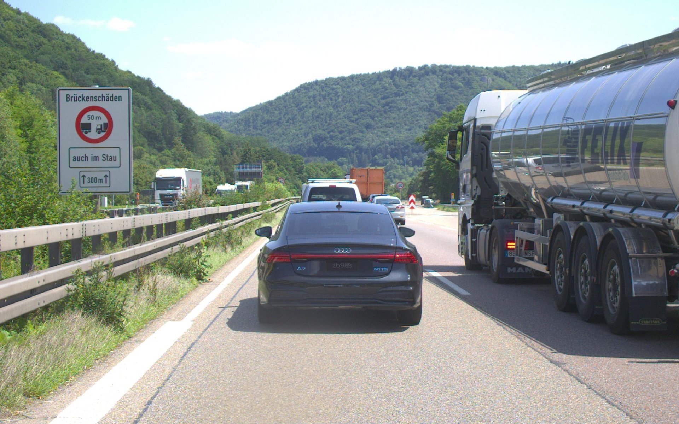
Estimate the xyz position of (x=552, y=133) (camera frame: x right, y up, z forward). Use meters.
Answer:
(3.12, 1.08, 17.60)

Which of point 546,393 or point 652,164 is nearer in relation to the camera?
point 546,393

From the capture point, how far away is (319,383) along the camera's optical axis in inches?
383

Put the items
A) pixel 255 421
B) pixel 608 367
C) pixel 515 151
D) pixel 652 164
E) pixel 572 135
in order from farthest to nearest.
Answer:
1. pixel 515 151
2. pixel 572 135
3. pixel 652 164
4. pixel 608 367
5. pixel 255 421

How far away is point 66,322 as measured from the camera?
11232mm

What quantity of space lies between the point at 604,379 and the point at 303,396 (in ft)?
8.77

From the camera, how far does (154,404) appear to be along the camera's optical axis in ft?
28.7

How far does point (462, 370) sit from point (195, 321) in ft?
15.8

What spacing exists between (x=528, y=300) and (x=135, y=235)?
6.22 m

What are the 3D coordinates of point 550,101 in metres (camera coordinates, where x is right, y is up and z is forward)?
(3.35, 1.66, 19.06)

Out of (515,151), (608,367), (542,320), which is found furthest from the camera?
(515,151)

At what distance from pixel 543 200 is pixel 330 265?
8695mm

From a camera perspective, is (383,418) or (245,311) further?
(245,311)

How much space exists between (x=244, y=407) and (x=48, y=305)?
3.18 metres

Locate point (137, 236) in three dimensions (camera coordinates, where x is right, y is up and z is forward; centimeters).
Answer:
(-316, -46, 1916)

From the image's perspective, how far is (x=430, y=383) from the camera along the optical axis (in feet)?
32.2

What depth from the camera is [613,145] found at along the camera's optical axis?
13956 millimetres

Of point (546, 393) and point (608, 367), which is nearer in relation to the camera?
point (546, 393)

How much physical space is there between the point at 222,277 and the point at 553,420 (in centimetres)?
1409

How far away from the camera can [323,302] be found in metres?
12.5

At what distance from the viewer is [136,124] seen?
75.0 ft

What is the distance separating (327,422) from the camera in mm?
8151

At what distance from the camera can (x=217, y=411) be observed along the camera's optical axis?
27.6 feet
